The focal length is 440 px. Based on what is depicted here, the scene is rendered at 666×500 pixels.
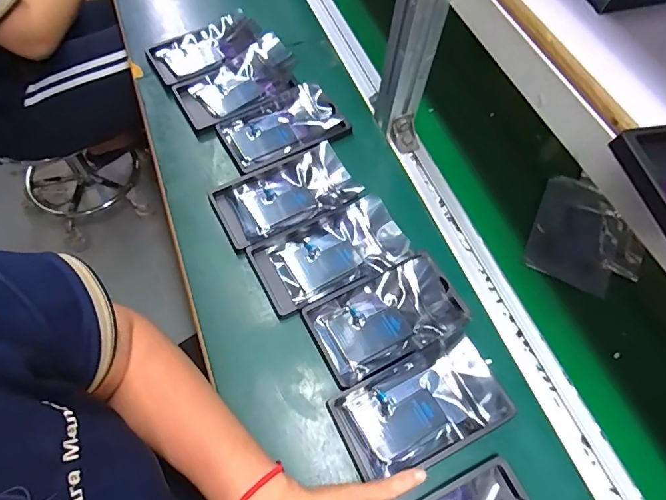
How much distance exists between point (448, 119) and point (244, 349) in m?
0.436

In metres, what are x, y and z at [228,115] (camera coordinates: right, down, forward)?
(-0.142, -0.182, 0.587)

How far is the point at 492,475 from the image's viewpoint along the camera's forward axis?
15.87 inches

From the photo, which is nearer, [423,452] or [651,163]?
[651,163]

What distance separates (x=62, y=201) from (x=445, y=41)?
48.89 inches

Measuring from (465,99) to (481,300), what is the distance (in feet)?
0.971

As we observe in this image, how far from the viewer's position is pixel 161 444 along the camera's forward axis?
35.7 centimetres

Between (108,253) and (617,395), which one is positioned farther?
(108,253)

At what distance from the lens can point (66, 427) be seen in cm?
22.8

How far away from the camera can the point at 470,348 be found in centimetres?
44.7

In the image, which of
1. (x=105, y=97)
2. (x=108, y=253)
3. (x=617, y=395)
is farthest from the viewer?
(x=108, y=253)

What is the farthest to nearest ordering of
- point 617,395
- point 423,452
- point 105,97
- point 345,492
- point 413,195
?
point 105,97, point 413,195, point 617,395, point 423,452, point 345,492

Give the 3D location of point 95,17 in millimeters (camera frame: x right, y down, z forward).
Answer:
(-484, -473, 870)

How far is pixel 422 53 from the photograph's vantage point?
49.5 centimetres

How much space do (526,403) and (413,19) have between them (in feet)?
1.345

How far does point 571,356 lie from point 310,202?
344 mm

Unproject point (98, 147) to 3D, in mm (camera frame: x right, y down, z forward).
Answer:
(-641, -280, 1168)

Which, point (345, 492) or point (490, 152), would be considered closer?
point (345, 492)

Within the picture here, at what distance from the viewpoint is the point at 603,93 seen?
0.335m

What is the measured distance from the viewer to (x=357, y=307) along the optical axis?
47.1cm

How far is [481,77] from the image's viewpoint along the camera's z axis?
60.5cm

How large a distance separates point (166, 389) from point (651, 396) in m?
0.471

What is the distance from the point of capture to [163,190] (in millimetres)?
531
